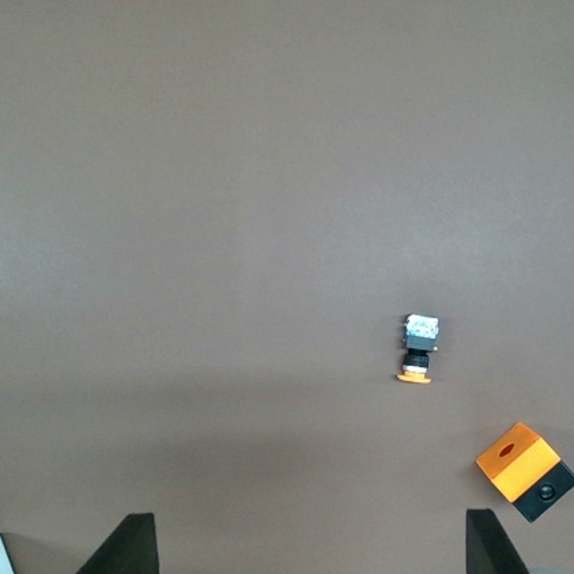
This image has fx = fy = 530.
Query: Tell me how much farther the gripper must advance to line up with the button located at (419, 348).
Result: 43.5cm
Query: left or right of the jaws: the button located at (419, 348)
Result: right
